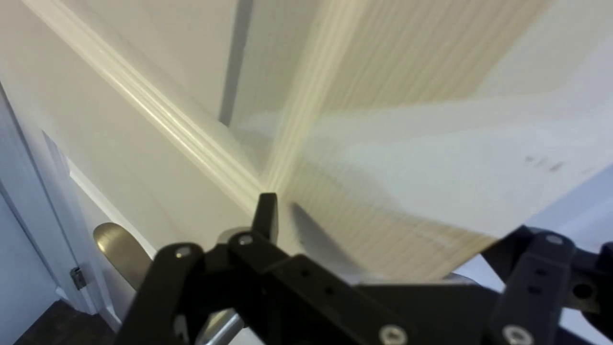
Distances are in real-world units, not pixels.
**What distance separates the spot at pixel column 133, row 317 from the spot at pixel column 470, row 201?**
roughly 9.7 cm

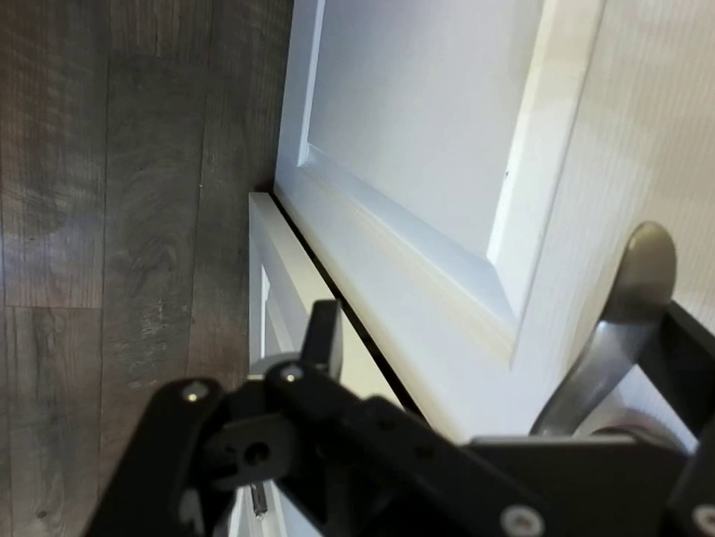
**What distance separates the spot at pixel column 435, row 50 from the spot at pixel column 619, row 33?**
roughly 19.2 cm

